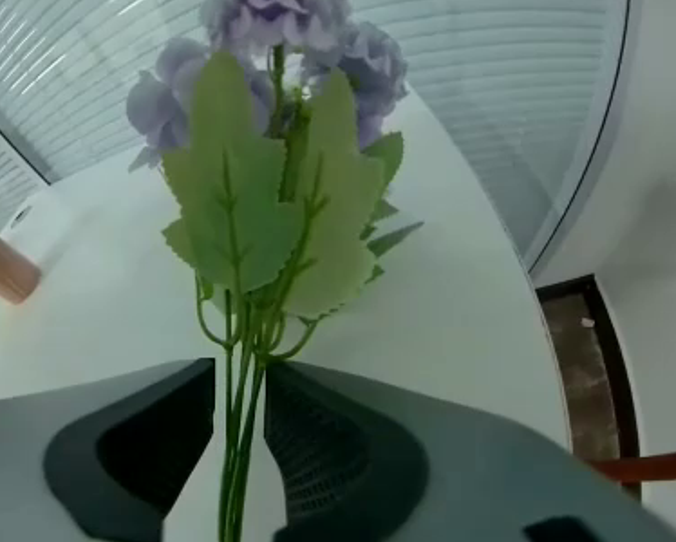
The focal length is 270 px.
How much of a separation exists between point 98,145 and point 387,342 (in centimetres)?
54.4

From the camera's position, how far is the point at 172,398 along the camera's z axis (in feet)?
0.216

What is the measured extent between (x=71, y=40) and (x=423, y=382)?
0.538 meters

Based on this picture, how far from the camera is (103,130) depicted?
308 millimetres

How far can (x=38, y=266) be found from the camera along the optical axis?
0.670 ft

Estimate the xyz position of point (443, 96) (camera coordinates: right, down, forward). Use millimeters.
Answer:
(161, -231, 346)

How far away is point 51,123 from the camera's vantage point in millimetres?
264

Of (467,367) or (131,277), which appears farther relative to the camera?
(131,277)

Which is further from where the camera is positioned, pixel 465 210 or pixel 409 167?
pixel 409 167

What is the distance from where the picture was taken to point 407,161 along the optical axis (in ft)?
0.690

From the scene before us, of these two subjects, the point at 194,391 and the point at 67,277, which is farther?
the point at 67,277

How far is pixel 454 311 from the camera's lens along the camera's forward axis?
0.146m

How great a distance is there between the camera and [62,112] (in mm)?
256

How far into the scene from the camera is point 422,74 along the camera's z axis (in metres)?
0.319

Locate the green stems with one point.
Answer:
(241, 411)

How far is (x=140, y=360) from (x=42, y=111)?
1.697ft

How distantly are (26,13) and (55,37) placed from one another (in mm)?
66

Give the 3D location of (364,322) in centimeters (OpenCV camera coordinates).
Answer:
(1.4, 2.7, 14.9)
